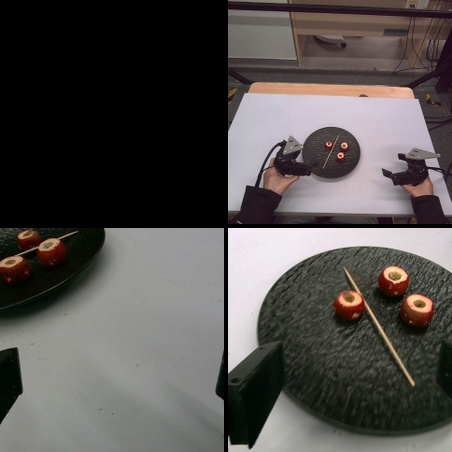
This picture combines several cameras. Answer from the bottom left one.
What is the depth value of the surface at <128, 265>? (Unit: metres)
0.21
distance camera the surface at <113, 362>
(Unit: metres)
0.14
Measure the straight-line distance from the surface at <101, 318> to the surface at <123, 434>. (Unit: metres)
0.09
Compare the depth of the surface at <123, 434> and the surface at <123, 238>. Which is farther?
surface at <123, 238>
